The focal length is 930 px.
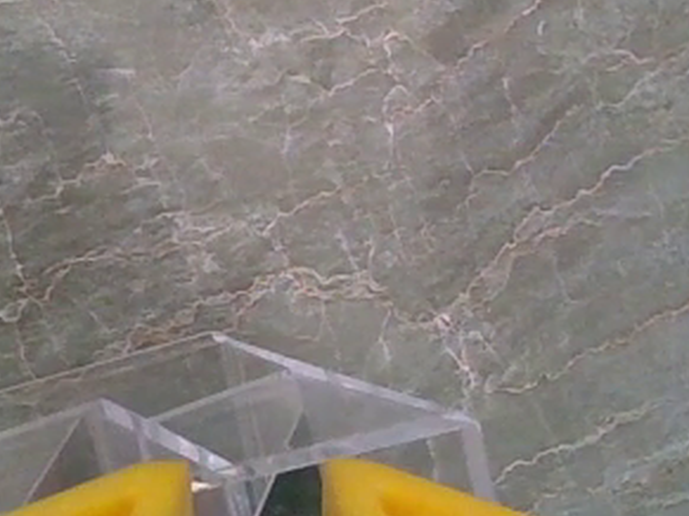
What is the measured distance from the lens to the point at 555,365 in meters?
0.212

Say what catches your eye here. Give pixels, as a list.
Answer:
- clear rack [105,446]

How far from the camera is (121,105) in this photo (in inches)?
6.75

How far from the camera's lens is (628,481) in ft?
0.730

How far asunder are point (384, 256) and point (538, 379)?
0.151 ft

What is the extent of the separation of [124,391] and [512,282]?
0.085 m

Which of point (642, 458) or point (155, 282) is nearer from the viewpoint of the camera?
point (155, 282)

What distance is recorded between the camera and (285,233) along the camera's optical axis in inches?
7.34

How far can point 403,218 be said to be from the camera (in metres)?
0.194

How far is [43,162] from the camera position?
169 mm

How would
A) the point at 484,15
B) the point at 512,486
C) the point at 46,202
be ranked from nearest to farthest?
1. the point at 46,202
2. the point at 484,15
3. the point at 512,486

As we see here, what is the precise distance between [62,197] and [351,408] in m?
0.071

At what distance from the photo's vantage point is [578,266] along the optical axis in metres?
0.210

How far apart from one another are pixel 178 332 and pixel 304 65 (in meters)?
0.058

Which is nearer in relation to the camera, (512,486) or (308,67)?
(308,67)

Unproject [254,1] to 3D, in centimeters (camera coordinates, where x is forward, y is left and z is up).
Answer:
(17.6, 1.8, 5.0)

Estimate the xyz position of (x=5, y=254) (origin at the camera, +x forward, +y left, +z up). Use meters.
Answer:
(0.169, 0.063, 0.001)

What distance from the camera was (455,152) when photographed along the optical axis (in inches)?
7.70
